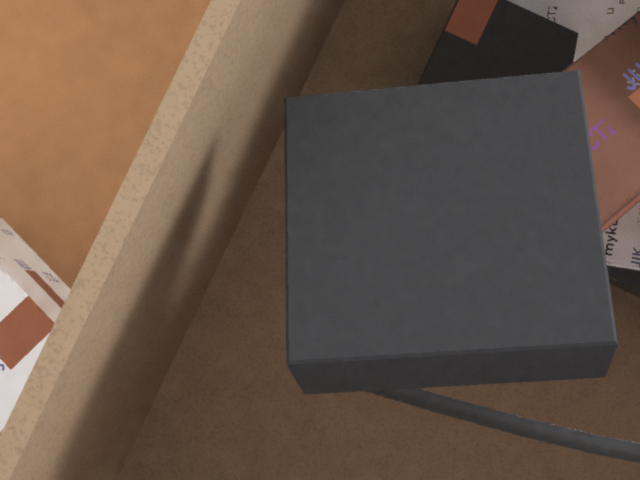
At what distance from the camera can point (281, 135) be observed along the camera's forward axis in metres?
0.468

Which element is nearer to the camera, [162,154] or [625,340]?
[162,154]

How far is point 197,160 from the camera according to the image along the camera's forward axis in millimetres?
294

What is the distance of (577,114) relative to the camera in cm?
28.0

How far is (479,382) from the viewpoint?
0.931 feet

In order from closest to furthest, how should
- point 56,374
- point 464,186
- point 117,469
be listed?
1. point 56,374
2. point 464,186
3. point 117,469

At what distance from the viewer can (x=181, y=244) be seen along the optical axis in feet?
1.099

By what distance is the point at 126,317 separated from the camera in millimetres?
298

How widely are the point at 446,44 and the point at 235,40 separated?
0.178 metres

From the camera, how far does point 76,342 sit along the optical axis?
0.813 ft

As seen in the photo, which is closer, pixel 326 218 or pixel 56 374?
pixel 56 374

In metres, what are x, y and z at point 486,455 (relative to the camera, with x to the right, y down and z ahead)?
(0.073, 0.094, 0.460)

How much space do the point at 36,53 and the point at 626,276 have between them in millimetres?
275

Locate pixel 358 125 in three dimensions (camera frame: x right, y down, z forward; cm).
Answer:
(1.1, -3.1, 28.8)

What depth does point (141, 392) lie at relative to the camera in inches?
16.00

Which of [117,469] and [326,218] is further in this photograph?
[117,469]

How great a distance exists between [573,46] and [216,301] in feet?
0.611

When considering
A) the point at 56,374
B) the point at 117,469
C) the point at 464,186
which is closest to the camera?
the point at 56,374

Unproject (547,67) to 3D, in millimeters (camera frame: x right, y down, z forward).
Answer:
(93, -70, 427)

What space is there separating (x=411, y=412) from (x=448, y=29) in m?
0.165

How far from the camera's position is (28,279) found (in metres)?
0.410

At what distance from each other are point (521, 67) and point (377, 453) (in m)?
0.176

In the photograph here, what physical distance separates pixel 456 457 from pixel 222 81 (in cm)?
24.4
